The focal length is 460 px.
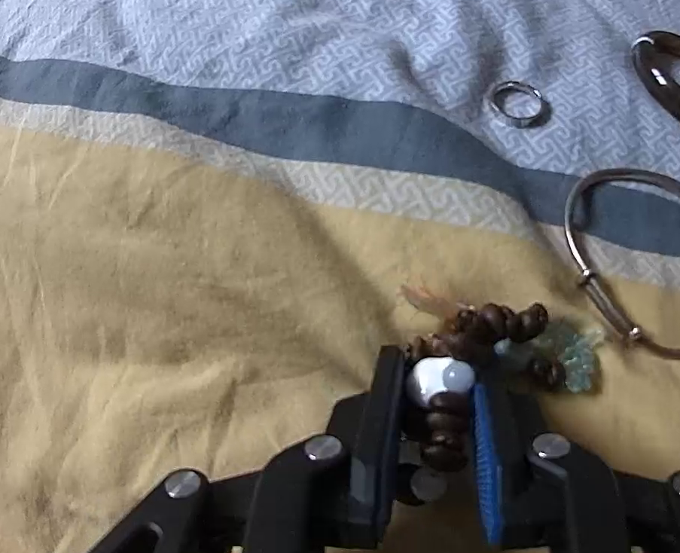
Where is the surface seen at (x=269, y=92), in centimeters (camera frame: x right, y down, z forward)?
(-2.7, -6.4, 15.3)

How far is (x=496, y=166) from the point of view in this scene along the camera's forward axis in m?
0.138

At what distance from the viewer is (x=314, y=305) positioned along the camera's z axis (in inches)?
4.87

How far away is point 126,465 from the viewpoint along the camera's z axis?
107mm

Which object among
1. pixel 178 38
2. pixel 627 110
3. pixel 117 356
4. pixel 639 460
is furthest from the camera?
pixel 178 38

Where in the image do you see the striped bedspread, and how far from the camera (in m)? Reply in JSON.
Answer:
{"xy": [159, 214], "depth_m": 0.136}

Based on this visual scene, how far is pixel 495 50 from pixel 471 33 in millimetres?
13

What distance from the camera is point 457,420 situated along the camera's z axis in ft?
0.321

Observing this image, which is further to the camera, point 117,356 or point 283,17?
point 283,17

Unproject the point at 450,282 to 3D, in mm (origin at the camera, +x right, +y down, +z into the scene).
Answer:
(30, 2, 123)

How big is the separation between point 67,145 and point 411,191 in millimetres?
130

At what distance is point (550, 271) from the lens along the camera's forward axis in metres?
0.122

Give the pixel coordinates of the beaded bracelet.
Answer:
(445, 410)

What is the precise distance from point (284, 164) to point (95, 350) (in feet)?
0.266

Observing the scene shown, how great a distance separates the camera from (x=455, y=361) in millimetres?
104

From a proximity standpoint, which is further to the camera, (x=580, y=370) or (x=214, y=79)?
(x=214, y=79)

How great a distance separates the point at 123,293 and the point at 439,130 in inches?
4.35

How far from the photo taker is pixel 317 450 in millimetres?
79

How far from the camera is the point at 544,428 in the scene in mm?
83
